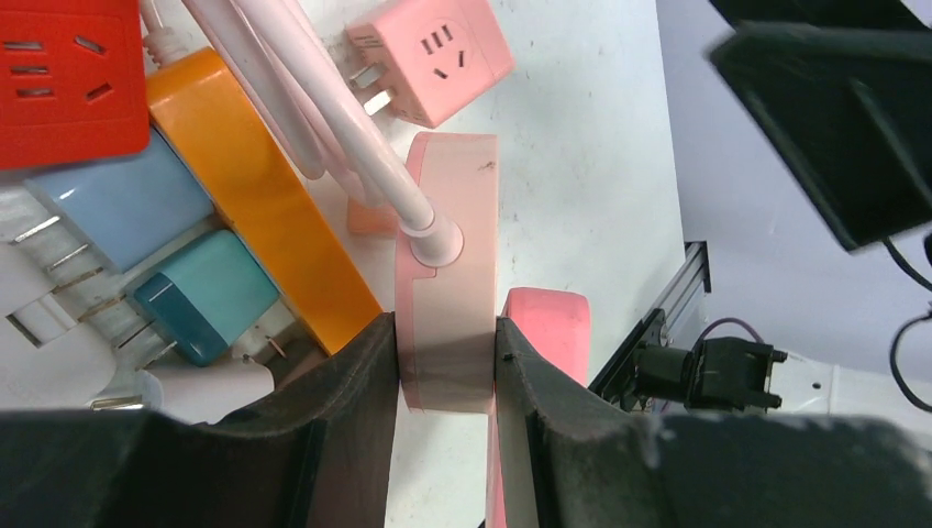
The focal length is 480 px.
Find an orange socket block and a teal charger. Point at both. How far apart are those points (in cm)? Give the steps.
Orange socket block: pixel (204, 116), depth: about 17.0 cm
Teal charger: pixel (208, 292), depth: about 19.4 cm
Difference in the image plane: about 6.6 cm
Depth difference = 19.4 - 17.0 = 2.4 cm
Distance = sqrt(difference in the image plane^2 + depth difference^2) = sqrt(6.6^2 + 2.4^2) = 7.0 cm
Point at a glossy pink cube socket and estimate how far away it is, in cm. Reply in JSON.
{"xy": [435, 39], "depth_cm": 24.7}
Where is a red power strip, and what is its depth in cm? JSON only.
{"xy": [73, 74], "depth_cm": 12.9}
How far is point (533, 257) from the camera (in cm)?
41.6
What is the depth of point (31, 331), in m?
0.170
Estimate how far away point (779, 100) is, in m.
0.140
